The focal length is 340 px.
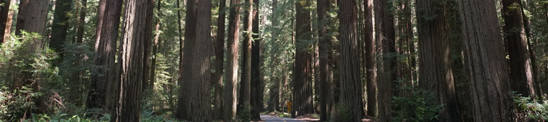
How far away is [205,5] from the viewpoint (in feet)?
48.2

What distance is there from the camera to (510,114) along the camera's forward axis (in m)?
6.58

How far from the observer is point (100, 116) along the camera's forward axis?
36.2ft

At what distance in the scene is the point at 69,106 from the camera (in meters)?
10.2

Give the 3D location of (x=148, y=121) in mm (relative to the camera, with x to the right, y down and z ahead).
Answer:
(-3653, 1776, 10059)

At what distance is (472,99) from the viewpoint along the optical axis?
7.25 metres

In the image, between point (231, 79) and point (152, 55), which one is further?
point (152, 55)

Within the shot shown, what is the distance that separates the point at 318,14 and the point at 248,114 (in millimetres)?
7666

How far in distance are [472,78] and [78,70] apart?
499 inches

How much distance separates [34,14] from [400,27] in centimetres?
1771

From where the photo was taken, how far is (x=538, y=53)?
750 inches

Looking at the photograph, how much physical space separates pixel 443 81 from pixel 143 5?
7953 millimetres

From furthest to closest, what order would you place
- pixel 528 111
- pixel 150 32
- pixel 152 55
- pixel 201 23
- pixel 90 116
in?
pixel 152 55, pixel 150 32, pixel 201 23, pixel 90 116, pixel 528 111

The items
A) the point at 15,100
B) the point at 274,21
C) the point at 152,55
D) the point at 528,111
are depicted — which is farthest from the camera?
the point at 274,21

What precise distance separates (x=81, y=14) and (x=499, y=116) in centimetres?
2269

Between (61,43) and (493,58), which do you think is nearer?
(493,58)

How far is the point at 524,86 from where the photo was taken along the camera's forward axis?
10285 mm

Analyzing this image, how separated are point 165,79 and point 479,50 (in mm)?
26532

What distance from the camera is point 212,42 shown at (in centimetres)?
2682

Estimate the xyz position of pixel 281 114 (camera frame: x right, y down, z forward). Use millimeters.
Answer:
(1005, 6850, 43301)

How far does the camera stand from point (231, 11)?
65.3 feet

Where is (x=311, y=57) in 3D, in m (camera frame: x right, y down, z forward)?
(3.51, -0.32, 31.17)

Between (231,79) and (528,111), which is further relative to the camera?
(231,79)
